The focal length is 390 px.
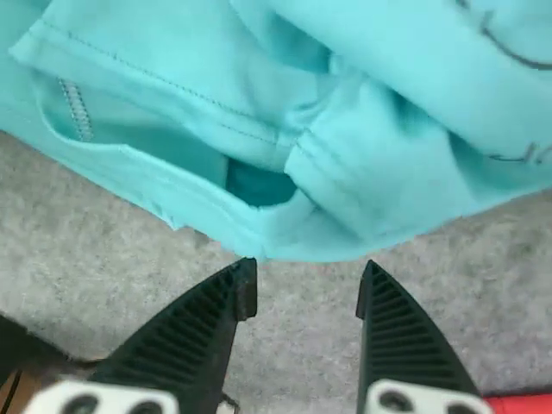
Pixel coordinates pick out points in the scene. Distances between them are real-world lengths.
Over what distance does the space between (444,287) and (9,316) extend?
0.853 feet

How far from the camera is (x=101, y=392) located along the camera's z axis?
0.237 ft

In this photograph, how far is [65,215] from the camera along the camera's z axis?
201 mm

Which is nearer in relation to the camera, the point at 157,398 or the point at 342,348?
the point at 157,398

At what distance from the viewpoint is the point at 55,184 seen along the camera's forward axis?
7.55 inches

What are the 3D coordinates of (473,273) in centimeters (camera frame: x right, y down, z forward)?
(10.1, 3.5, 20.7)

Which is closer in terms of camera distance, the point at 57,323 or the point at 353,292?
the point at 353,292

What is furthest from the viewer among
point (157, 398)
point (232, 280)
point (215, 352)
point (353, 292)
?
point (353, 292)

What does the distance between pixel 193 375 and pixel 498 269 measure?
0.180 metres

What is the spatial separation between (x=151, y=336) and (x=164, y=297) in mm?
141

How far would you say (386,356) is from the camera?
88 millimetres

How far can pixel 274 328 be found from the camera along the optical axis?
234 mm

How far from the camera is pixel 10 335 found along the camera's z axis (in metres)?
0.240

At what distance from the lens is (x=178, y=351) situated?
8.9 centimetres

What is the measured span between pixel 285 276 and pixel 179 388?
5.35 inches

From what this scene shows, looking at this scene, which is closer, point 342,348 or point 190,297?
point 190,297

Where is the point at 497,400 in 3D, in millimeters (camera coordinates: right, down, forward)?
(137, 124, 250)

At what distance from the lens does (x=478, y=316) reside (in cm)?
22.2

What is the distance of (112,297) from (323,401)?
6.11 inches

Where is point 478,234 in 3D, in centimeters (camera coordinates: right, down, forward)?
(9.7, 1.3, 19.6)

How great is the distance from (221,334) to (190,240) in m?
0.113

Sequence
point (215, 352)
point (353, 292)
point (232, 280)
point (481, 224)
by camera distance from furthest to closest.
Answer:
point (353, 292), point (481, 224), point (232, 280), point (215, 352)

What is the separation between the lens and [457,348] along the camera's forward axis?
0.237 m
